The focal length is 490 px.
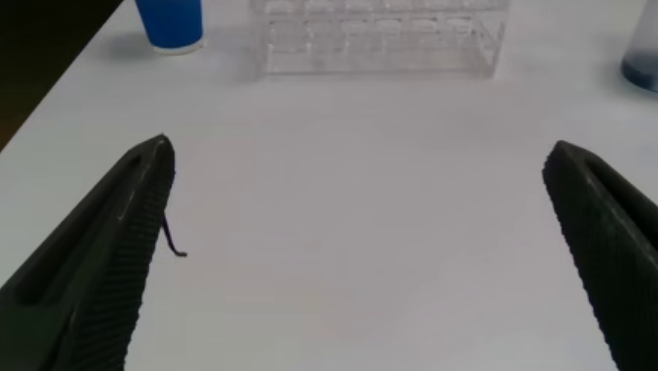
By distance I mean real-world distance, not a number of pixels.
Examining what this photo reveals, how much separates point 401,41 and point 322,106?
0.339 ft

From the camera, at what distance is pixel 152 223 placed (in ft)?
0.336

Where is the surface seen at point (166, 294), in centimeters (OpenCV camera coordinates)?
(-9.9, 6.6, 29.3)

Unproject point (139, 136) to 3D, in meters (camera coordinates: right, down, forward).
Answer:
(-0.161, -0.042, 0.407)

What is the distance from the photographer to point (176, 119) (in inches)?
16.76

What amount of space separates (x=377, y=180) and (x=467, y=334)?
13.4 centimetres

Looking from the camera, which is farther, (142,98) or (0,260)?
(142,98)

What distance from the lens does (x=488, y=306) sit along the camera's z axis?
289 millimetres

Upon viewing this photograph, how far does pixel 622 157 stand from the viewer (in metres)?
0.389

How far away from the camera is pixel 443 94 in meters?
0.457

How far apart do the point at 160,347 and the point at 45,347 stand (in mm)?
221

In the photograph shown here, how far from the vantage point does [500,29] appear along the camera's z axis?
1.486 ft

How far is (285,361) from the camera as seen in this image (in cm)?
26.3

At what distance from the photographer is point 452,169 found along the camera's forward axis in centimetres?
37.8

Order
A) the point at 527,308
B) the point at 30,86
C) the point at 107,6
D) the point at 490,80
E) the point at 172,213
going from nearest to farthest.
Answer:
the point at 527,308 → the point at 172,213 → the point at 490,80 → the point at 30,86 → the point at 107,6

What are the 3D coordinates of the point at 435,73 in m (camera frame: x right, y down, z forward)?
(0.106, -0.112, 0.484)

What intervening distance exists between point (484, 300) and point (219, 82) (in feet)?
1.044

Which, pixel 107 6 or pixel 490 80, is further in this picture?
pixel 107 6

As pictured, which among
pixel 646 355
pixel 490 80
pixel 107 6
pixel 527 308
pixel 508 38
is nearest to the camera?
pixel 646 355

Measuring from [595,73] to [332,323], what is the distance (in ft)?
1.267

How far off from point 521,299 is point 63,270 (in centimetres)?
27.2

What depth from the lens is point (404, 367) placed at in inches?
10.32

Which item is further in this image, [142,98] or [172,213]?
[142,98]
